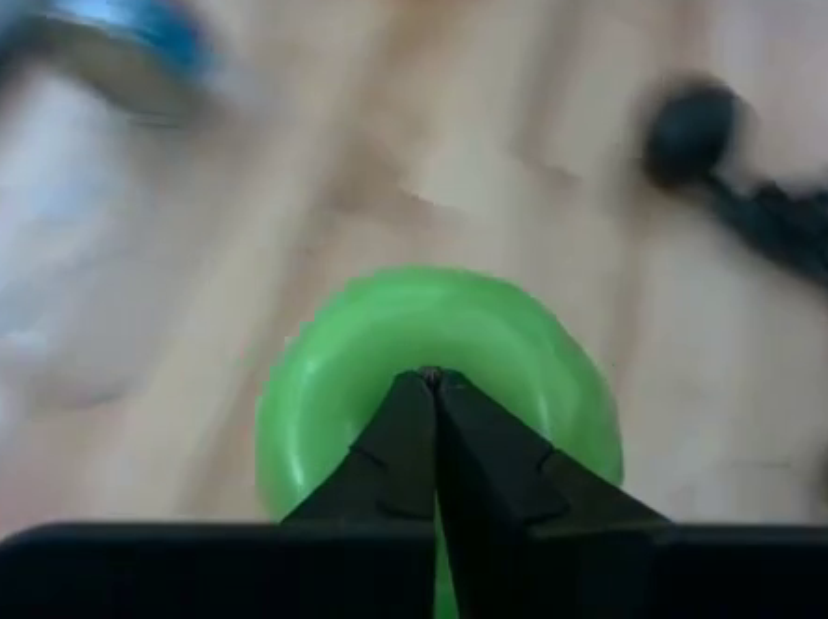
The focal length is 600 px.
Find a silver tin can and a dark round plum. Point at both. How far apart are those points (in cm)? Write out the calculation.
Silver tin can: pixel (123, 26), depth ≈ 29.3 cm
Dark round plum: pixel (694, 125), depth ≈ 30.1 cm
Gap in the image plane ≈ 28.8 cm
Depth gap = 30.1 − 29.3 = 0.8 cm
Straight-line distance = √(gap in the image plane² + depth gap²) = √(28.8² + 0.8²) = 28.8 cm
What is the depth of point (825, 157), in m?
0.346
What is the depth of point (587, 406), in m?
0.117
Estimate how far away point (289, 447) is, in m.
0.112
